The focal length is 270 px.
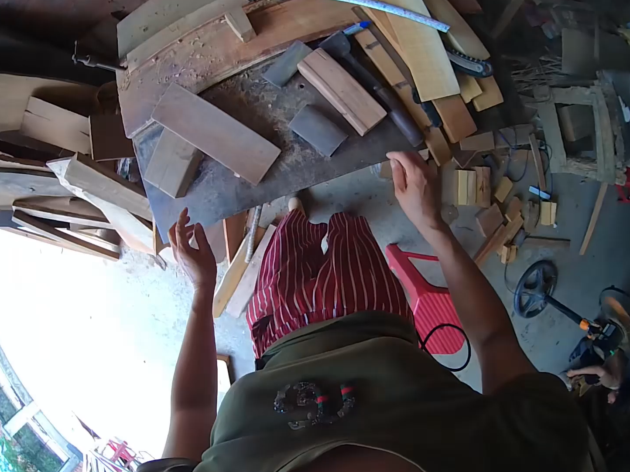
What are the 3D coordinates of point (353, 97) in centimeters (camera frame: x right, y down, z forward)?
(6.9, -24.2, 42.0)

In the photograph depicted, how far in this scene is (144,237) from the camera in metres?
1.04

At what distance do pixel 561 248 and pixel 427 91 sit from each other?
177.3cm

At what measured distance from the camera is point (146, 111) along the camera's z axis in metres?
0.48

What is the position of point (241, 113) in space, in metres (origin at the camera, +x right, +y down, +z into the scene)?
(-0.148, -0.246, 0.486)

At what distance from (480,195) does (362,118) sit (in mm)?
1016

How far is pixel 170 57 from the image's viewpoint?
1.462ft

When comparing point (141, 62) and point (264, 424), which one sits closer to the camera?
point (264, 424)

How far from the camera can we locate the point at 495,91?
41.3cm

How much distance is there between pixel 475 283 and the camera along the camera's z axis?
338 millimetres

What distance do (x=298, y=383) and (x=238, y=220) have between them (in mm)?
1093

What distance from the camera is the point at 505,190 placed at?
1.13m

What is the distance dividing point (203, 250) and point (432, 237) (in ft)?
1.25

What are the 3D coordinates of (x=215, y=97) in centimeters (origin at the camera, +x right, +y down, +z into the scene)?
(-20.6, -28.9, 47.9)

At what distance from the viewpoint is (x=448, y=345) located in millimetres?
882

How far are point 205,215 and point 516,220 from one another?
1.50 m

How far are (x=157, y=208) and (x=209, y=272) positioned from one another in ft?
0.79

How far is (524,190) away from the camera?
3.769ft

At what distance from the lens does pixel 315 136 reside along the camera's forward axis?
0.47 meters
